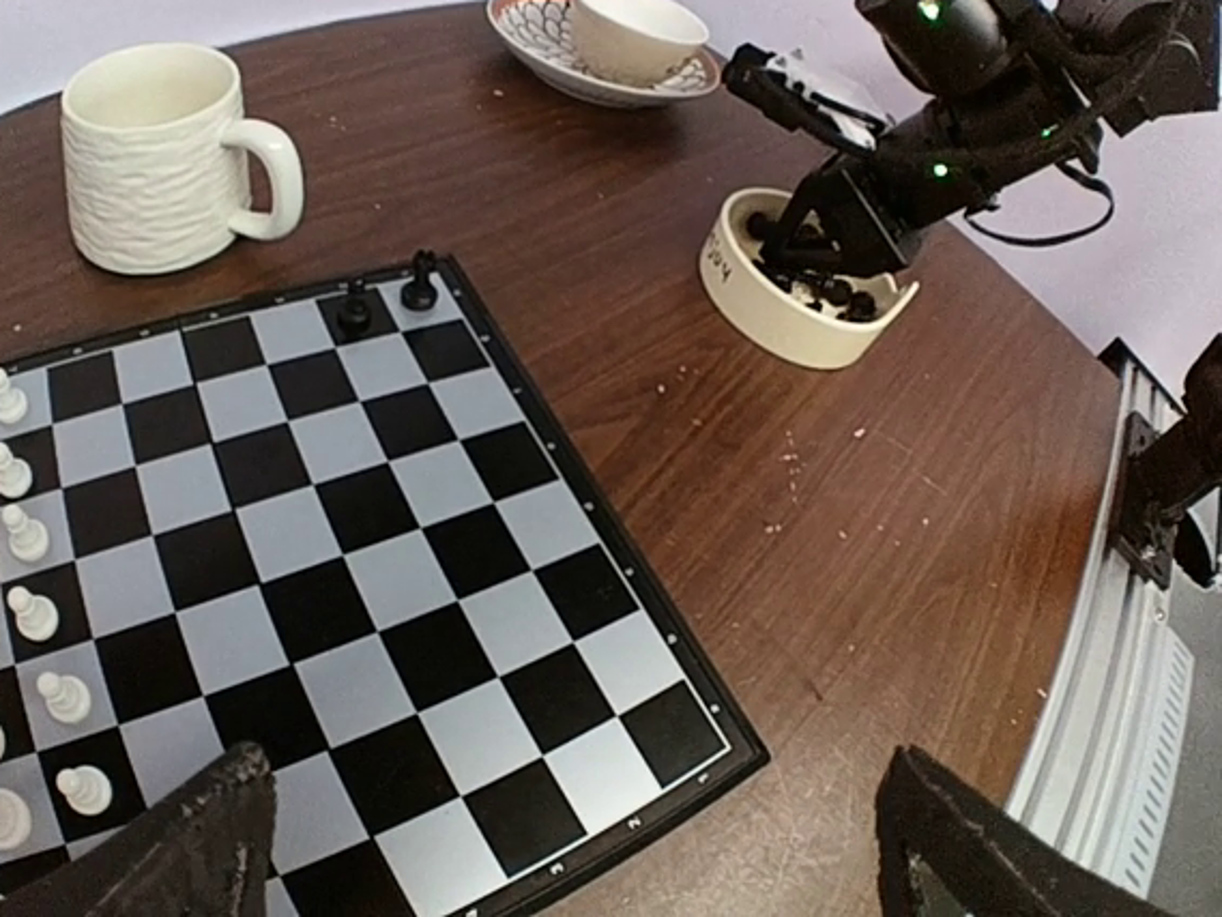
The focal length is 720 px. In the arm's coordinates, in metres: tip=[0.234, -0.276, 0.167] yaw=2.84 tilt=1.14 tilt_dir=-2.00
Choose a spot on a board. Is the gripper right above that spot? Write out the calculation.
Board: pixel (340, 550)
Spot straight below the gripper: (457, 866)
Gap right in the image: about -0.052 m
Gap up in the image: about 0.105 m
Image right, in the arm's axes = (cos(yaw), sin(yaw)) = (cos(2.84), sin(2.84)) = (-0.955, 0.297)
Image up, in the arm's axes = (-sin(yaw), cos(yaw)) = (-0.297, -0.955)
Move = gap right * image right + gap up * image up = -0.052 * (-0.955, 0.297) + 0.105 * (-0.297, -0.955) = (0.018, -0.116) m
Target = tip + move = (0.234, -0.276) + (0.018, -0.116) = (0.252, -0.392) m
Length of the move = sqrt(0.018^2 + (-0.116)^2) = 0.117 m
Lined up (within 0.02 m)? 0.117 >= 0.02, so no
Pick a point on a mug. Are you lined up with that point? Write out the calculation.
Mug: pixel (157, 138)
Spot straight below the gripper: (457, 866)
Gap right in the image: about -0.171 m
Gap up in the image: about 0.242 m
Image right, in the arm's axes = (cos(yaw), sin(yaw)) = (cos(2.84), sin(2.84)) = (-0.955, 0.297)
Image up, in the arm's axes = (-sin(yaw), cos(yaw)) = (-0.297, -0.955)
Move = gap right * image right + gap up * image up = -0.171 * (-0.955, 0.297) + 0.242 * (-0.297, -0.955) = (0.091, -0.282) m
Target = tip + move = (0.234, -0.276) + (0.091, -0.282) = (0.325, -0.558) m
Length of the move = sqrt(0.091^2 + (-0.282)^2) = 0.296 m
Lined up (within 0.02 m)? 0.296 >= 0.02, so no
